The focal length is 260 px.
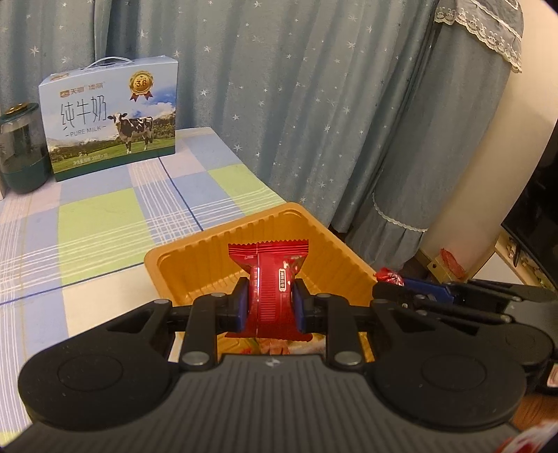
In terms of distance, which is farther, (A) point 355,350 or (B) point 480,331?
(B) point 480,331

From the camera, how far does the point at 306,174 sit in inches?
46.14

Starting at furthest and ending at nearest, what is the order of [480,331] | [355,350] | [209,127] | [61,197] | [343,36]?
[343,36]
[209,127]
[61,197]
[480,331]
[355,350]

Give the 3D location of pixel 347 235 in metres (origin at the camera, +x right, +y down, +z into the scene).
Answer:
(0.474, 0.092, 1.580)

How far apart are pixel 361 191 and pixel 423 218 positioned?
1.244 ft

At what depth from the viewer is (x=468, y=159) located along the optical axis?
91.2cm

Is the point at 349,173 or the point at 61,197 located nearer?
the point at 61,197

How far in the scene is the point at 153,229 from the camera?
35.4 centimetres

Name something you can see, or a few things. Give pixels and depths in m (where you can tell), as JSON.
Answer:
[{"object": "dark green jar", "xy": [21, 150]}, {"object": "orange tray", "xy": [195, 251], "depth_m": 0.274}, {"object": "checked tablecloth", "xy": [105, 216], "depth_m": 0.349}, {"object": "tall red snack packet", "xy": [269, 275], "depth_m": 0.138}, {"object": "blue milk carton box", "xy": [112, 118], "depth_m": 0.392}]

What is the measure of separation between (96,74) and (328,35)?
30.56 inches

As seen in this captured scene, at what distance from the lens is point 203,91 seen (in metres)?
0.65

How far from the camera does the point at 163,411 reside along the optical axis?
0.130 ft

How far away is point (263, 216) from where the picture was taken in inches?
12.78

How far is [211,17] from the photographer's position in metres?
0.51

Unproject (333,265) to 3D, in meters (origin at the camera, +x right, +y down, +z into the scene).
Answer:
(0.076, 0.056, 0.313)

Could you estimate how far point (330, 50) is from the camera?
79.4 centimetres

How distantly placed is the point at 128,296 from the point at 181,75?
0.58 m

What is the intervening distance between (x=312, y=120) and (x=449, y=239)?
1.08 meters
